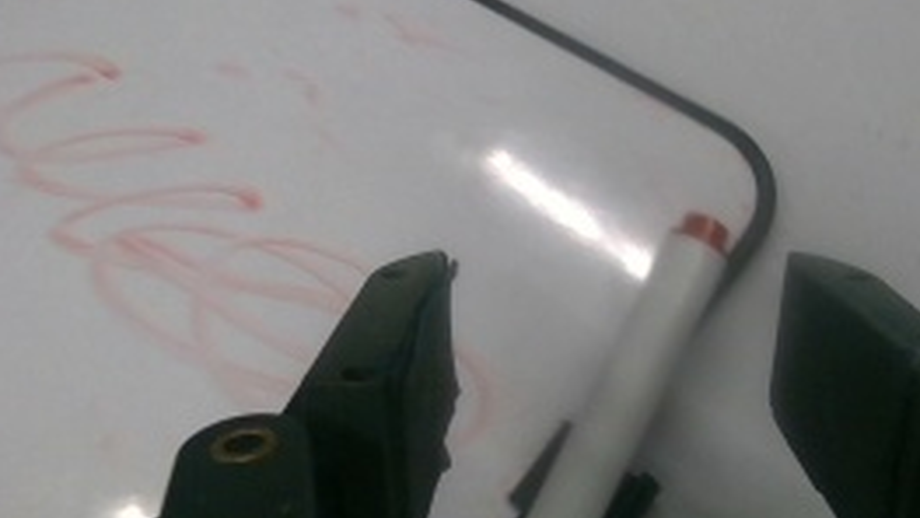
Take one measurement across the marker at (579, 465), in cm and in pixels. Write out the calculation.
Actual size ~ 1.0 cm
Edges: (558, 455), (618, 485)
Size in the image = sqrt((618 - 558)**2 + (485 - 455)**2) = 67 px
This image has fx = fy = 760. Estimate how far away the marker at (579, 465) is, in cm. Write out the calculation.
Depth = focal length * actual size / size in the image = 760 * 1.0 / 67 = 11.3 cm
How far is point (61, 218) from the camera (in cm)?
15.8
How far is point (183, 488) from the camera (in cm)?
6.4
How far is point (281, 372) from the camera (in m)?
0.137
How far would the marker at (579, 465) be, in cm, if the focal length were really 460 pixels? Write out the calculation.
Depth = focal length * actual size / size in the image = 460 * 1.0 / 67 = 6.9 cm
